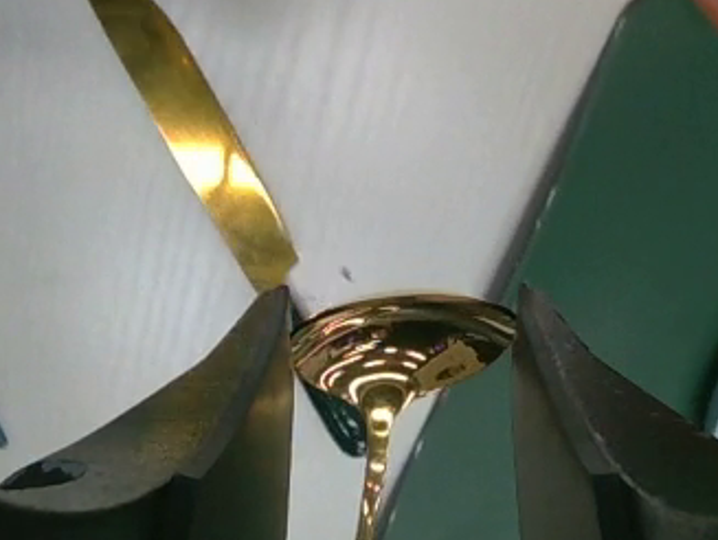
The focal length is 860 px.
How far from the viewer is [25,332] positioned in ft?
0.799

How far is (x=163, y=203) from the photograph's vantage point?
0.226 m

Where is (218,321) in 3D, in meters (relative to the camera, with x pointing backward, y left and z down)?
(-0.259, 0.041, 0.015)

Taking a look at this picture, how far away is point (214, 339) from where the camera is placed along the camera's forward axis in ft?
0.865

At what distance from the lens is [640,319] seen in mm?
312

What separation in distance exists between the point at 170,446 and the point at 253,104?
142 mm

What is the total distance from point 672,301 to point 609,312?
2.7 centimetres

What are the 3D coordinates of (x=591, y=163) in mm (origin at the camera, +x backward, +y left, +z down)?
(-254, -70, -32)

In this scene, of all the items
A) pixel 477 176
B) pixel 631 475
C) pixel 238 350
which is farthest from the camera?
pixel 477 176

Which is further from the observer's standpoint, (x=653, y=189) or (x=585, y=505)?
(x=653, y=189)

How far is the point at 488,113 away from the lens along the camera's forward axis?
0.764 feet

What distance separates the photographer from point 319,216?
0.794 ft

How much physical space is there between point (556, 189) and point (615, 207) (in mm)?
25

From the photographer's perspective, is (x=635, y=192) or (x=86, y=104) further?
(x=635, y=192)

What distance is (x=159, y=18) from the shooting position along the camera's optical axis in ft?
0.632

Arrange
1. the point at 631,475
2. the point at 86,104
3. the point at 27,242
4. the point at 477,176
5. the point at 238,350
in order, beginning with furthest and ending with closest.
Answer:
the point at 477,176, the point at 27,242, the point at 86,104, the point at 238,350, the point at 631,475

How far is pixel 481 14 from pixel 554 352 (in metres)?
0.126

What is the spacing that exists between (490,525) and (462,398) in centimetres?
9.7

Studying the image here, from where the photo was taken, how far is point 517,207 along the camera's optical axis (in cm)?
25.9

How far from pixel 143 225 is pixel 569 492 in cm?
16.8

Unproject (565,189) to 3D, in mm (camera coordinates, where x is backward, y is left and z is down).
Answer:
(-258, -63, -24)

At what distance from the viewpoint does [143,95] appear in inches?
8.04

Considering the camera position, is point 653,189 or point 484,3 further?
point 653,189
